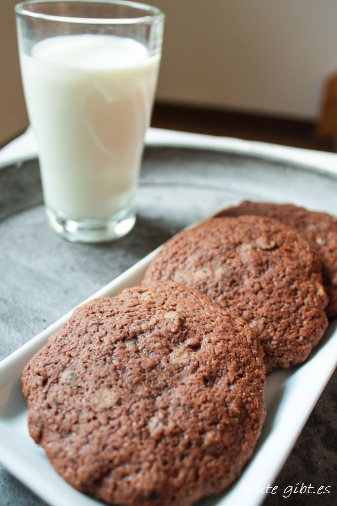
real length of the white milk = 100 mm
the white milk physical width = 65 mm
the round cookie @ (253, 280) actual length = 83 mm
the glass base longest dimension = 49 mm
the glass base/the round cookie @ (253, 280) closer to camera = The round cookie
